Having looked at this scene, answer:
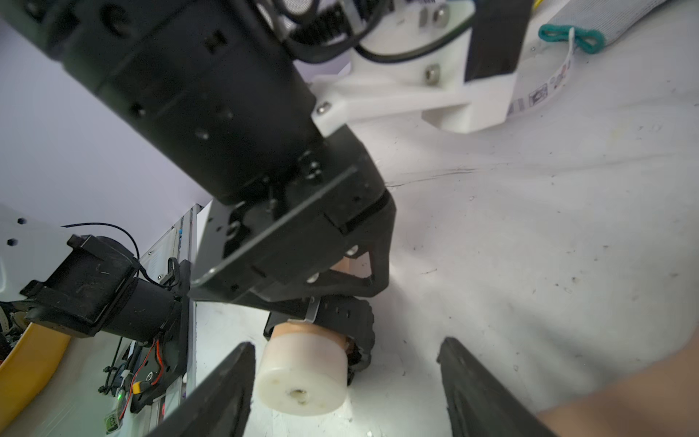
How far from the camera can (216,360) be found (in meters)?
0.250

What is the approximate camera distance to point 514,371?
127 millimetres

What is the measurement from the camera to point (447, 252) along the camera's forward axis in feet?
0.600

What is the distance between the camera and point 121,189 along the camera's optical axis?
1.724ft

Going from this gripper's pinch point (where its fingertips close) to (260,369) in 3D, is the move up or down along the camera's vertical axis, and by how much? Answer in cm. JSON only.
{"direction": "down", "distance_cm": 2.3}

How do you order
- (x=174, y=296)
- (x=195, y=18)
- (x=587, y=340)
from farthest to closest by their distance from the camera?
(x=174, y=296) > (x=587, y=340) > (x=195, y=18)

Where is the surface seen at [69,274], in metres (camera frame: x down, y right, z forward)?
(0.057, -0.273, 0.242)

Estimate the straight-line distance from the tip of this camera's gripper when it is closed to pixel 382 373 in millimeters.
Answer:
83

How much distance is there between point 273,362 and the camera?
121 mm

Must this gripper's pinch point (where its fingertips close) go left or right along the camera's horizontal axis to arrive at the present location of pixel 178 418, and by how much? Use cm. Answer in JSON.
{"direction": "left", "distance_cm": 4.2}

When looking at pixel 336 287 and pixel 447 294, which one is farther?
pixel 447 294

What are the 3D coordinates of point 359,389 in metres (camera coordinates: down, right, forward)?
(0.108, 0.009, 0.162)

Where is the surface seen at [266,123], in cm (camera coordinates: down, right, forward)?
(-2.7, -2.5, 7.7)

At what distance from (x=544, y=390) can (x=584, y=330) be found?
35 mm

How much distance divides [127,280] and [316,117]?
34.1 cm

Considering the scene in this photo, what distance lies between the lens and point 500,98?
9.9cm

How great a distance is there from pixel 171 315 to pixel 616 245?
43.2cm

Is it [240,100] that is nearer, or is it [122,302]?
[240,100]

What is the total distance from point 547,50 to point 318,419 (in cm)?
36.7

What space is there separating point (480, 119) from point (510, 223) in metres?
0.101

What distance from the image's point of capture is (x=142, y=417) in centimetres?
26.0

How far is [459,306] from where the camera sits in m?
0.158

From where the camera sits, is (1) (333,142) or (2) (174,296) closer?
(1) (333,142)

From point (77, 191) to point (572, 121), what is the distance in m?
0.783

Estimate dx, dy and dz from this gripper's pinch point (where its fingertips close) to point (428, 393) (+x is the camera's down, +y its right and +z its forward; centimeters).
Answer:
(4.6, 4.7, 4.5)

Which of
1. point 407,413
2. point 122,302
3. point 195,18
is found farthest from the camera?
point 122,302

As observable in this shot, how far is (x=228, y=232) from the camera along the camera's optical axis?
0.087 meters
